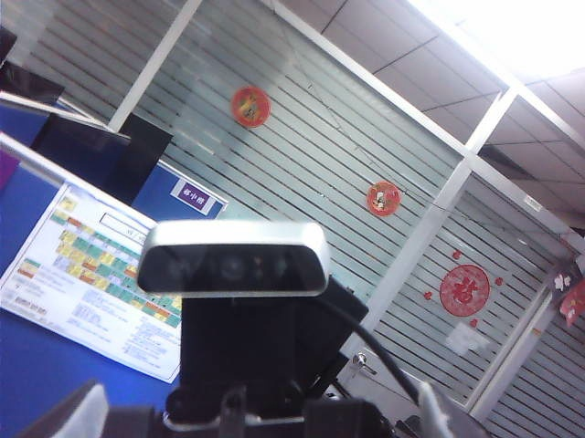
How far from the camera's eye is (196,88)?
70.03 inches

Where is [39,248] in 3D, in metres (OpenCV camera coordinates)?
(-0.375, 0.041, 0.600)

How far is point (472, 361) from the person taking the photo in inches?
84.26

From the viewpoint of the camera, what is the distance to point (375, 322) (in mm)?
2004

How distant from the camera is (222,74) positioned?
1793mm

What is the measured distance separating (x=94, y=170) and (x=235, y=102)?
74.7 cm

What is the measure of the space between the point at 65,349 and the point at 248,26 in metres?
1.562

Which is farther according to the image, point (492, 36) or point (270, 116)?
point (492, 36)

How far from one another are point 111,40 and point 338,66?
0.962 m

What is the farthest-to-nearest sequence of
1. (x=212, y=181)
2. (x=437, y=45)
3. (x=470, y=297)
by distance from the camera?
(x=437, y=45) → (x=470, y=297) → (x=212, y=181)

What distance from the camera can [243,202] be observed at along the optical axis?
1.869 metres

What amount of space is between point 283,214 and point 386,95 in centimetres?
72.1

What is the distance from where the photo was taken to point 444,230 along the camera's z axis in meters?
2.030

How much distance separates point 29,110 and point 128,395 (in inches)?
22.57

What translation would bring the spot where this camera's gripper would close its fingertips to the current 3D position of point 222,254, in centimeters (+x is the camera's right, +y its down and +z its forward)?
(-2.1, -2.5, 6.5)

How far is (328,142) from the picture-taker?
189.1cm

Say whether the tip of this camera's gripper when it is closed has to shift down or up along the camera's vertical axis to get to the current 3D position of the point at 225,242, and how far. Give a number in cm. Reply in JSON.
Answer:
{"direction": "up", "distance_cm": 2.9}

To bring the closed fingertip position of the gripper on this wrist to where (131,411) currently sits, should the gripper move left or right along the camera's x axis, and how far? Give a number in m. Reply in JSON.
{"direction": "left", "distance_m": 0.055}

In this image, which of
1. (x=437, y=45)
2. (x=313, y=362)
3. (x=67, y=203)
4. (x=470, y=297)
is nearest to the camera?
(x=313, y=362)

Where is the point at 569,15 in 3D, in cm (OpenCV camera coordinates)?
(115.2, -88.2, 177.4)

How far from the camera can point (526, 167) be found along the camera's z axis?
3353 millimetres

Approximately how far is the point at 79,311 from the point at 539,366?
234.6 centimetres

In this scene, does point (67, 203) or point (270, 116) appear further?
point (270, 116)

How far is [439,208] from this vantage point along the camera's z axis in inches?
79.08

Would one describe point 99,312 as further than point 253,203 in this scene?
No

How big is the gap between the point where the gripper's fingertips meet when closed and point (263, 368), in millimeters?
103

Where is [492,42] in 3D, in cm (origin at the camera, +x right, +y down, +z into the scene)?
(103.3, -96.0, 224.8)
